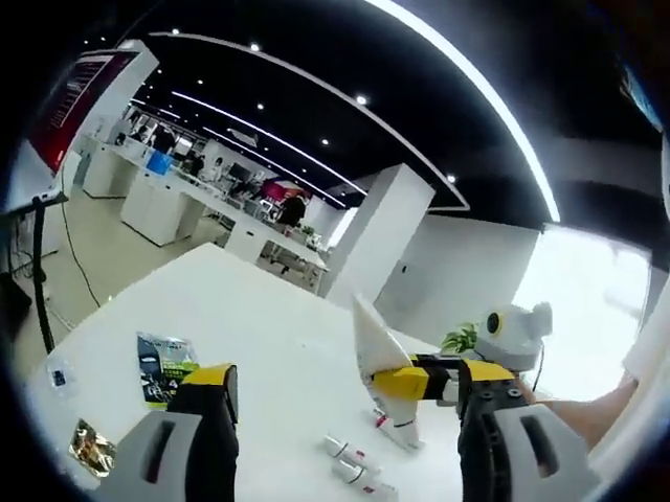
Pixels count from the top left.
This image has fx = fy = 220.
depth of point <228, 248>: 2.13 m
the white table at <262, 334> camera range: 0.54 m
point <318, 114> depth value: 2.95 m
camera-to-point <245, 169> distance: 4.65 m
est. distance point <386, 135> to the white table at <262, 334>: 3.10 m
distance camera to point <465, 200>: 2.94 m
